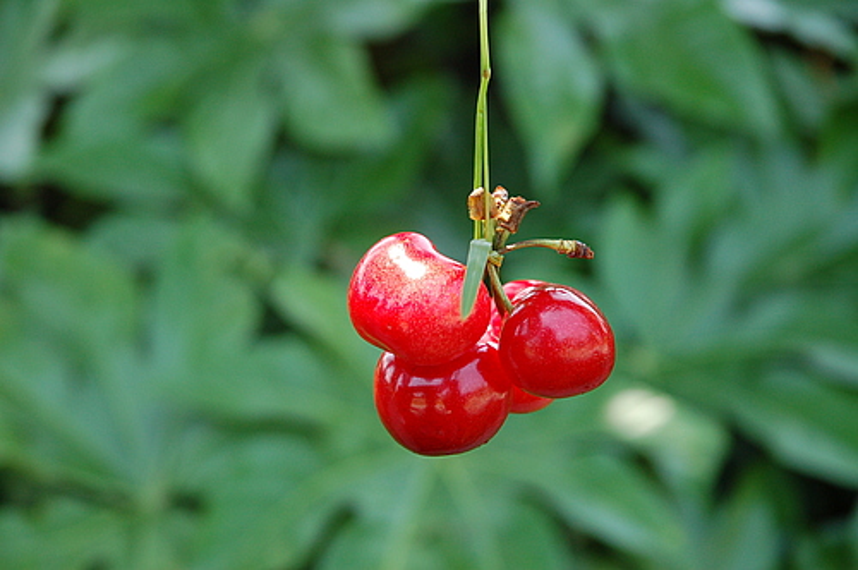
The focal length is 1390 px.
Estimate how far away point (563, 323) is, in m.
0.241
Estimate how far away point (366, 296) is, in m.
0.236
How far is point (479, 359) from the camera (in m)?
0.249
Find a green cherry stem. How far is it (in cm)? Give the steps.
Position in the image: (553, 244)
Opposite edges: (498, 249), (591, 249)
Apparent size = 591 - 498 = 93 px
Real size ≈ 1.6 cm
Depth = focal length · real size / apparent size = 1390 · 1.6 / 93 = 23.9 cm
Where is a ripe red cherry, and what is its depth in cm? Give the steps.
Position in the image: (414, 301)
Opposite edges: (361, 260), (472, 345)
Apparent size = √((472 - 361)² + (345 - 260)²) = 140 px
Real size ≈ 2.4 cm
Depth = focal length · real size / apparent size = 1390 · 2.4 / 140 = 23.8 cm
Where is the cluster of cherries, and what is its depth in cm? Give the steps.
Position in the image: (467, 352)
Opposite edges: (354, 321), (608, 373)
Apparent size = √((608 - 354)² + (373 - 321)²) = 259 px
Real size ≈ 4.5 cm
Depth = focal length · real size / apparent size = 1390 · 4.5 / 259 = 24.2 cm
